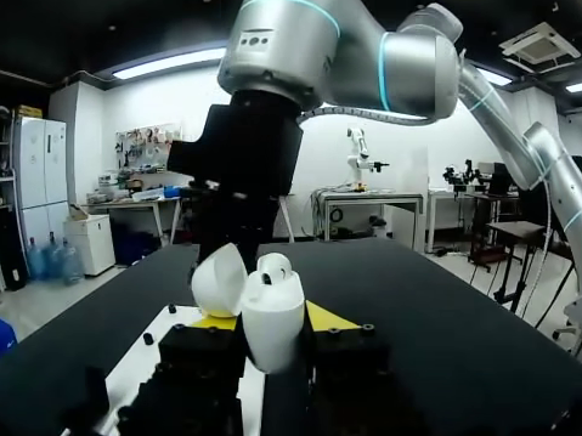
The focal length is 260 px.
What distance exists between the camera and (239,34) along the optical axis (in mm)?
163

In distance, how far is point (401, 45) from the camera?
212mm

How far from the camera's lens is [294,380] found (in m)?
0.215

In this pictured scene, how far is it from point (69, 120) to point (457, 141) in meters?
5.454

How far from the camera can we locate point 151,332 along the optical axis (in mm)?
268

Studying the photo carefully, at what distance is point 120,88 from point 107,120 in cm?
54.6

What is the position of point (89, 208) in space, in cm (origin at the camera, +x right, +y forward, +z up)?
(-263.3, 260.2, 9.9)

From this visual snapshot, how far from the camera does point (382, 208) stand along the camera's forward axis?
3.207 m

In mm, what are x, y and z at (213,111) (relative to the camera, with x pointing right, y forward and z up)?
(-62, 185, 85)

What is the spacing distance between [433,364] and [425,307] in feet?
0.432

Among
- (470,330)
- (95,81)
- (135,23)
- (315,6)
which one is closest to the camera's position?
(315,6)

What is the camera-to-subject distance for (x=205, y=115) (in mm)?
2972

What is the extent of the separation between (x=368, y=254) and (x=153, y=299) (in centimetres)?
47.6

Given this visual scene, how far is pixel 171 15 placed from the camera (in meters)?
2.210

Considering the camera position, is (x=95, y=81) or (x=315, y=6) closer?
(x=315, y=6)

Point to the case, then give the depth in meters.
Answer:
(272,324), 0.084 meters

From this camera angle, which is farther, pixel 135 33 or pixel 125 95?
pixel 125 95

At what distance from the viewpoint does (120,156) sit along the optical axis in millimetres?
3006
